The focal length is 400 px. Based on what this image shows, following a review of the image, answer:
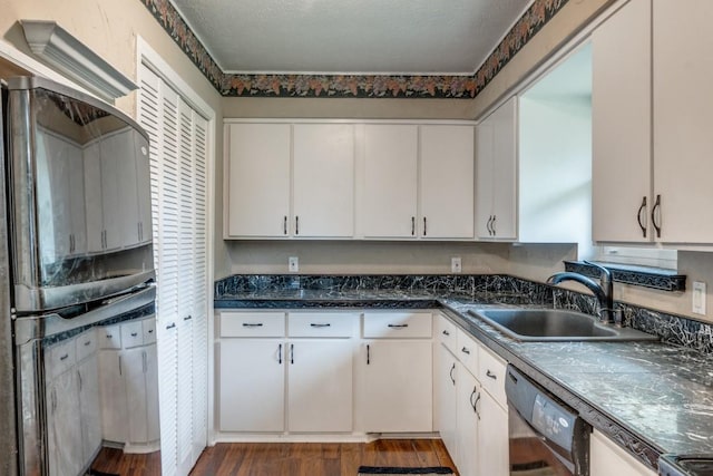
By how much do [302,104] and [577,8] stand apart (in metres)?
1.84

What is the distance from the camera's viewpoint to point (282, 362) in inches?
99.7

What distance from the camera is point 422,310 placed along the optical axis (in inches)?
101

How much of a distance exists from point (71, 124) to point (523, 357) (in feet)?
4.68

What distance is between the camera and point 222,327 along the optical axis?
8.36 ft

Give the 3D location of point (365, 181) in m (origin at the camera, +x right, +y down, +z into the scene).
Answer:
(0.07, -0.41, 2.85)

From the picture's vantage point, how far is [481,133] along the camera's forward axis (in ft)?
9.09

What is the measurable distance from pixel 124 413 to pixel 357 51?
2.32 meters

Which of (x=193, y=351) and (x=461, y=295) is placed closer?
(x=193, y=351)

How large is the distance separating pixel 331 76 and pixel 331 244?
1.25 meters

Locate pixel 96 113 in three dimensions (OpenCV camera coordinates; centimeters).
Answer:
(-61, -29, 93)

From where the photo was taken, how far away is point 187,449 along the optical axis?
2209 mm

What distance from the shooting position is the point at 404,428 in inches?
101

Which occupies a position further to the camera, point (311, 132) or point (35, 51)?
point (311, 132)

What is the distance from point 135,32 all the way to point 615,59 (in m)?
1.83

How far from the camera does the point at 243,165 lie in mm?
2832

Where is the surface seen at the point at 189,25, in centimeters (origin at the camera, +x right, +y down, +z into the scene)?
(-92, -118, 221)

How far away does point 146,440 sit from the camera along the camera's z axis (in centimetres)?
115

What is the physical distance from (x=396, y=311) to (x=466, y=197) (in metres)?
0.99

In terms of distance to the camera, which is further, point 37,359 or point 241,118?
point 241,118

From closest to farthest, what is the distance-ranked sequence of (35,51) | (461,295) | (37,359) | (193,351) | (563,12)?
(37,359) → (35,51) → (563,12) → (193,351) → (461,295)

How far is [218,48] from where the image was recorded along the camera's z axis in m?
2.52

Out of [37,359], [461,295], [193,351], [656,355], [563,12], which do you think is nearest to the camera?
[37,359]
